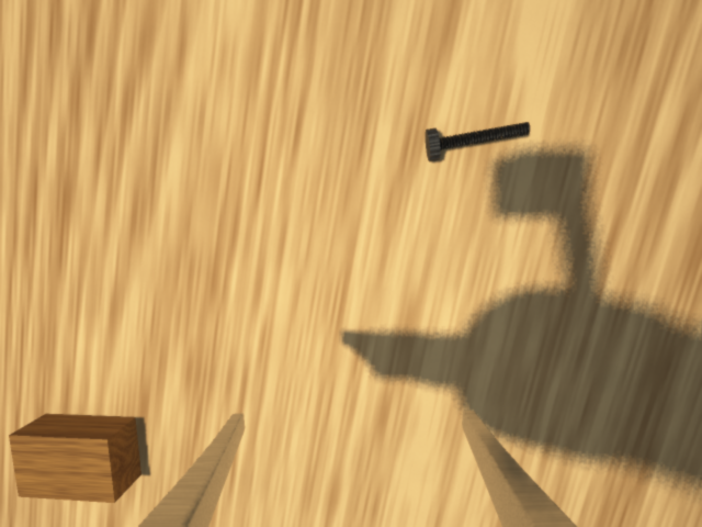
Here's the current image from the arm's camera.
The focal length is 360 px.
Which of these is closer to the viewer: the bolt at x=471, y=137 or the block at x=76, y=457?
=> The bolt is the nearer one.
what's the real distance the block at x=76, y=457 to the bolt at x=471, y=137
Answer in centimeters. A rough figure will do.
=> approx 25 centimeters
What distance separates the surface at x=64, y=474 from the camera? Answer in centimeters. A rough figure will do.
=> Around 19 centimeters.
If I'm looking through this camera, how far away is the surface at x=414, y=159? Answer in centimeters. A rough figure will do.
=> Roughly 17 centimeters from the viewpoint.
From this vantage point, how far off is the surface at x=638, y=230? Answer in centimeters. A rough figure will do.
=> That's 16 centimeters.
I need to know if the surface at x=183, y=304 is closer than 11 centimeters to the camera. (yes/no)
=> no
